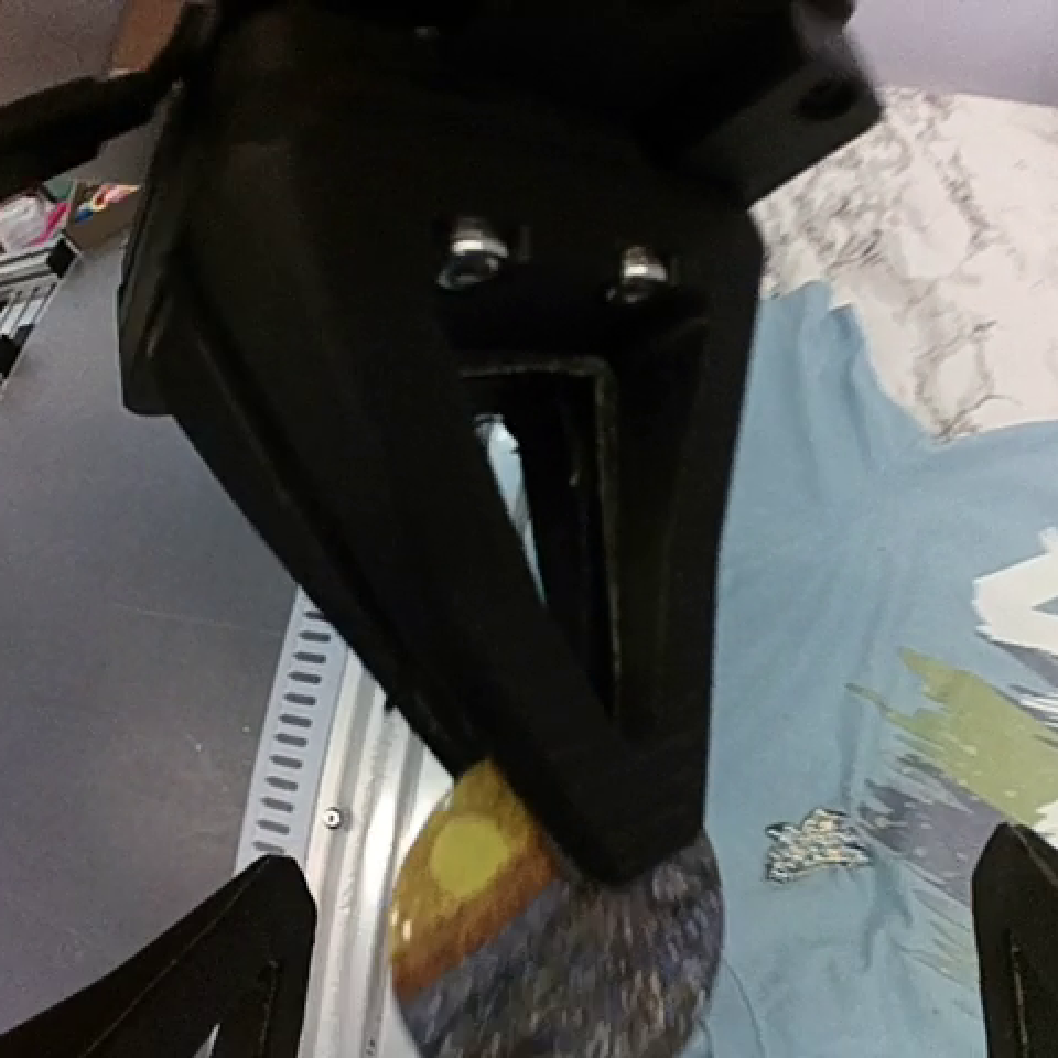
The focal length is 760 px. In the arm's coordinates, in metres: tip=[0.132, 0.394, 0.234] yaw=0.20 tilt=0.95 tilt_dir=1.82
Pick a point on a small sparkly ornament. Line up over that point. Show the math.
Small sparkly ornament: pixel (519, 957)
Where the gripper would land: (629, 907)
Offset right in the picture ≈ -0.007 m
Offset up in the picture ≈ -0.005 m
Picture right, in the arm's axes = (cos(yaw), sin(yaw)) = (cos(0.20), sin(0.20)) = (0.980, 0.199)
Picture up, in the arm's axes = (-sin(yaw), cos(yaw)) = (-0.199, 0.980)
Move = offset right * picture right + offset up * picture up = -0.007 * (0.980, 0.199) + (-0.005) * (-0.199, 0.980) = (-0.006, -0.006) m
Goal = tip + move = (0.132, 0.394) + (-0.006, -0.006) = (0.126, 0.388) m
Distance to move = sqrt((-0.006)^2 + (-0.006)^2) = 0.008 m
Lined up before moving (within 0.02 m)? 0.008 < 0.02, so yes
